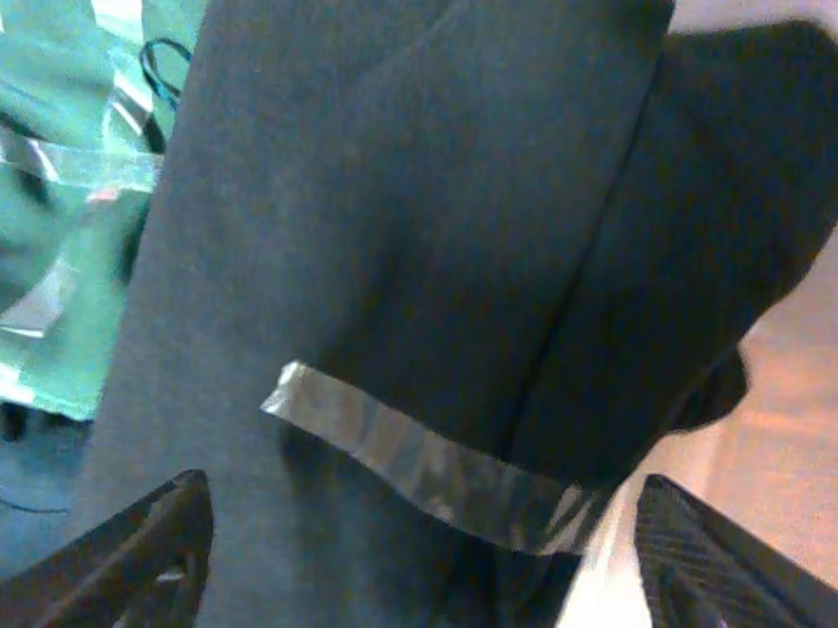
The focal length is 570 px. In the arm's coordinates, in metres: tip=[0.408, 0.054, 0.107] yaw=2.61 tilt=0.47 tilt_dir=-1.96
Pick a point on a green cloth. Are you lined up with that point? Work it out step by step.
Green cloth: at (30, 229)
Going straight down, the gripper lands at: (447, 417)
Offset right in the picture: about -0.123 m
Offset up in the picture: about 0.061 m
Picture right, in the arm's axes = (cos(yaw), sin(yaw)) = (cos(2.61), sin(2.61)) = (-0.862, 0.507)
Picture up, in the arm's axes = (-sin(yaw), cos(yaw)) = (-0.507, -0.862)
Move = offset right * picture right + offset up * picture up = -0.123 * (-0.862, 0.507) + 0.061 * (-0.507, -0.862) = (0.075, -0.115) m
Goal = tip + move = (0.408, 0.054) + (0.075, -0.115) = (0.483, -0.061) m
Distance to move = sqrt(0.075^2 + (-0.115)^2) = 0.137 m
Lined up (within 0.02 m)? 0.137 >= 0.02, so no
